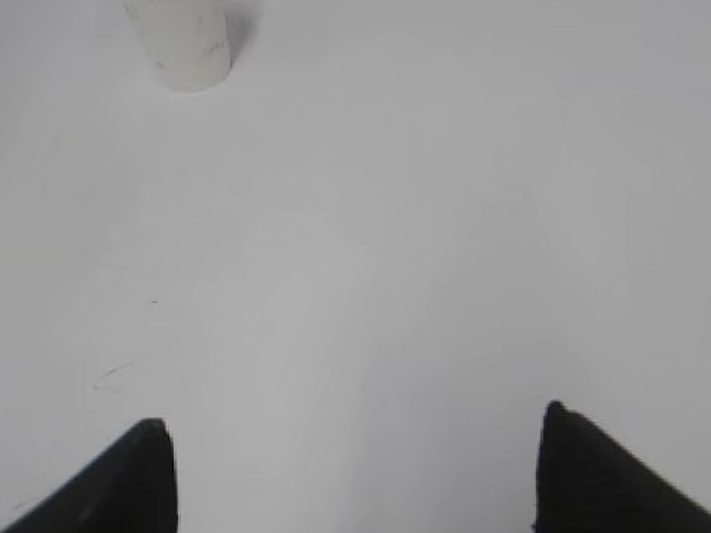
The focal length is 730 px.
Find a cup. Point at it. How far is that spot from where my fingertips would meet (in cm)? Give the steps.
Where the fingertips would meet: pixel (355, 461), depth ≈ 12.1 cm
Cup: pixel (178, 20), depth ≈ 45.7 cm
Forward = object depth - fingertip depth = 45.7 - 12.1 = 33.6 cm
Right of the fingertips ≈ -11.3 cm
Down from the fingertips ≈ -20.5 cm
Straight-line distance = sqrt(forward^2 + right^2 + down^2) = sqrt(33.6^2 + (-11.3)^2 + (-20.5)^2) = 40.9 cm
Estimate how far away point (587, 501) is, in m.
0.100
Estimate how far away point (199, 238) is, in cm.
43.2
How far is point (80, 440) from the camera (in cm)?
36.1
